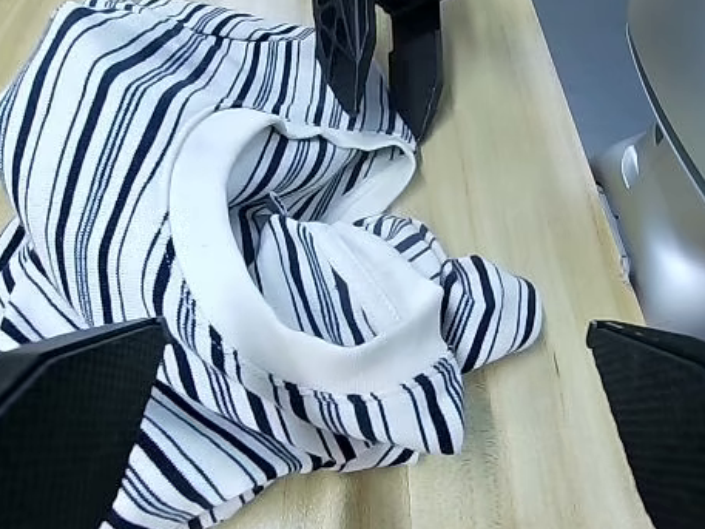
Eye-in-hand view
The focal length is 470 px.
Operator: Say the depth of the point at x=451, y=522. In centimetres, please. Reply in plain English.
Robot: 14.4 cm, roughly.
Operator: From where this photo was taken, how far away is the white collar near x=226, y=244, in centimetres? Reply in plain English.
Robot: Estimated at 14.5 cm.
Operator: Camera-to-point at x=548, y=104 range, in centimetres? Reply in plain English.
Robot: Depth: 26.4 cm.
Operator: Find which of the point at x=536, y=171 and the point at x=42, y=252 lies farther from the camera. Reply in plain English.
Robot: The point at x=536, y=171, I'd say.
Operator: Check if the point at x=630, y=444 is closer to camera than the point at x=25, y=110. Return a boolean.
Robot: true
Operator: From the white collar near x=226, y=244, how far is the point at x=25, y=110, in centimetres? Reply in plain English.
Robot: Close to 9.2 cm.
